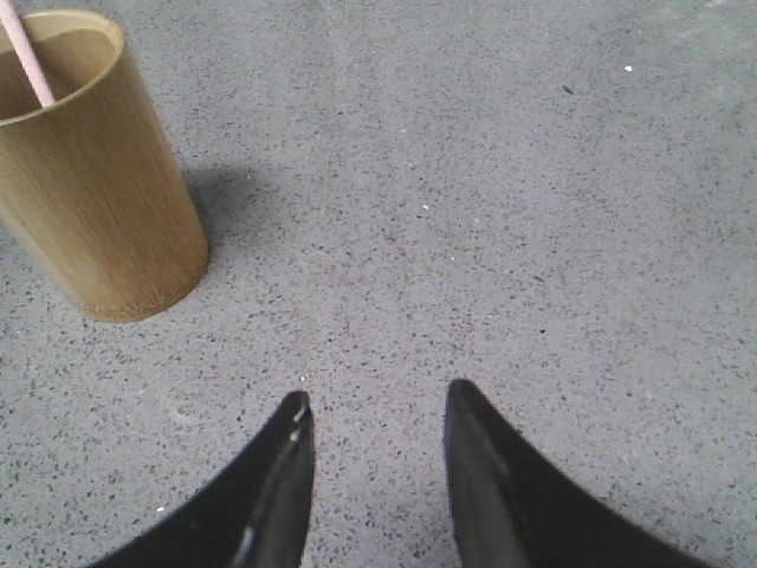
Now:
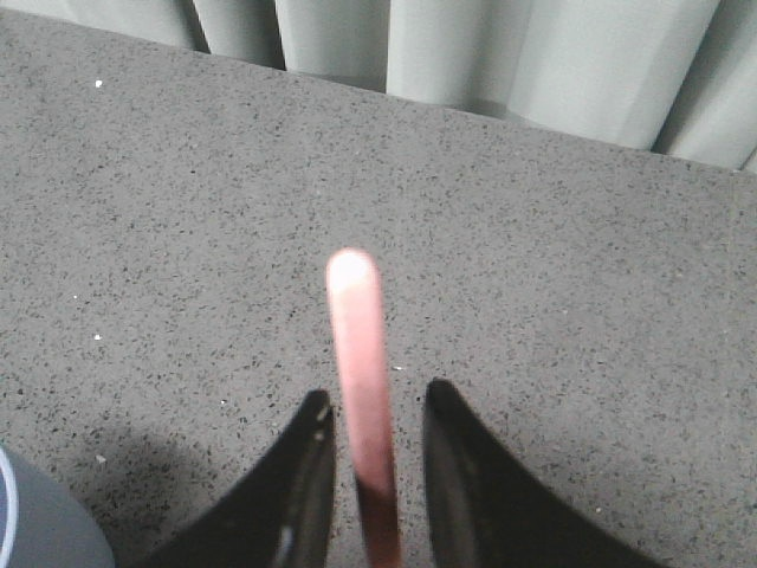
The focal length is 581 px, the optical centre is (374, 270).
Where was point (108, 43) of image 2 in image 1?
out of view
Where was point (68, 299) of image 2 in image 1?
out of view
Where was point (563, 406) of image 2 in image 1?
[235, 98]
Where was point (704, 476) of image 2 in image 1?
[323, 107]
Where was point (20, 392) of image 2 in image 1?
out of view
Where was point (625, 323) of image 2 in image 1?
[276, 53]
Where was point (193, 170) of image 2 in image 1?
out of view
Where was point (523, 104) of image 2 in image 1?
out of view
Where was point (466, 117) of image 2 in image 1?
out of view
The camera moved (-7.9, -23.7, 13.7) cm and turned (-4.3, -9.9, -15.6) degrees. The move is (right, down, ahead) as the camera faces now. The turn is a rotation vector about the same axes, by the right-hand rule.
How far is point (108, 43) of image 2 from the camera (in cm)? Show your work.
Match in image 1: out of view, so can't triangulate
Estimated depth ≈ 45.7 cm
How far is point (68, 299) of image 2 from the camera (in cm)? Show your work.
Match in image 1: out of view, so can't triangulate
Estimated depth ≈ 32.6 cm
